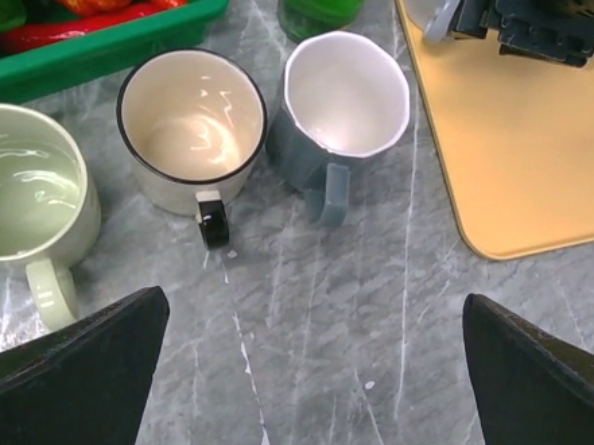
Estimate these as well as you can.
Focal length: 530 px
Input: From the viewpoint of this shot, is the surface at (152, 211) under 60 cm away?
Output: Yes.
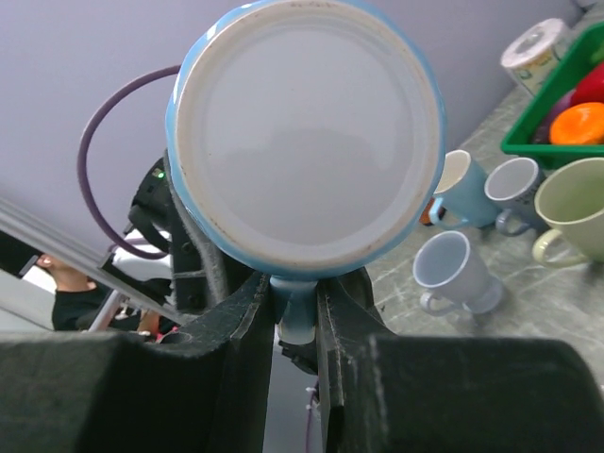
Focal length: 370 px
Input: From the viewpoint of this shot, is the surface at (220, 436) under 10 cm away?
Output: Yes.
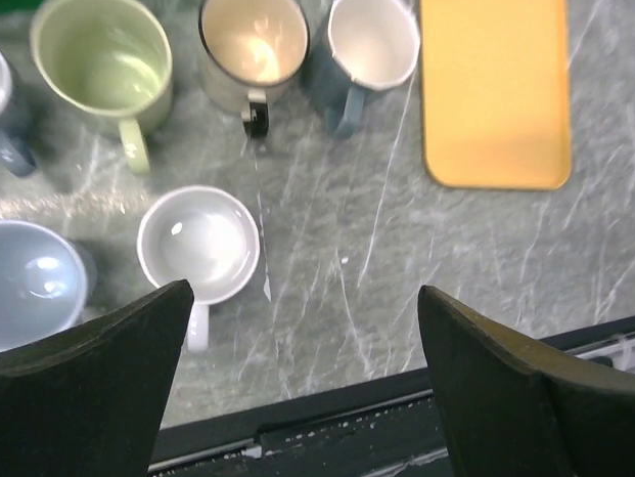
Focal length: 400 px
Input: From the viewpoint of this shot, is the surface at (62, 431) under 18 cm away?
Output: Yes.
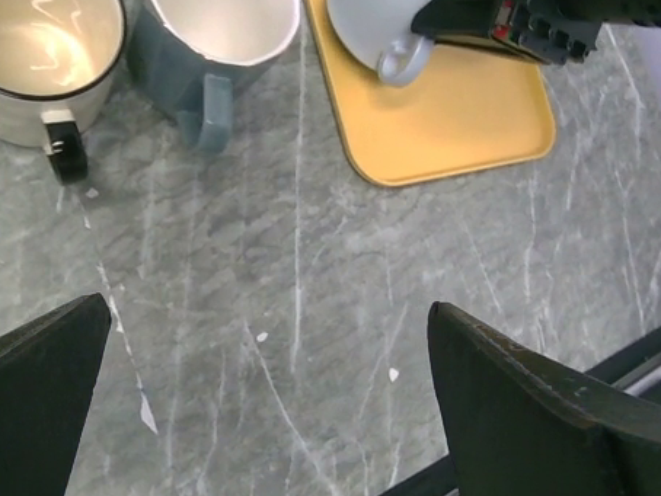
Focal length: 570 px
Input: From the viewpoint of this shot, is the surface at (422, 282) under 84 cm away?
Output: Yes.
